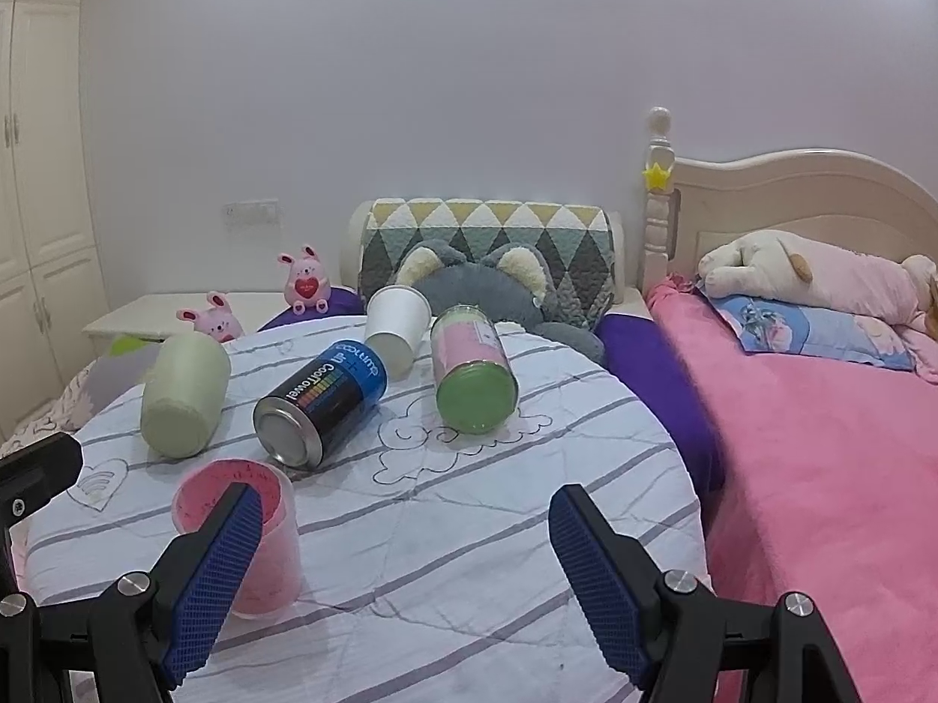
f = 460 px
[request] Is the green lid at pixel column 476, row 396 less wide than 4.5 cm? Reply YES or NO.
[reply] NO.
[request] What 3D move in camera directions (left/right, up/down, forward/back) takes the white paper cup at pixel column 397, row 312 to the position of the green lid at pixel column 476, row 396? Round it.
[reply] Right by 6 cm, down by 8 cm, back by 12 cm.
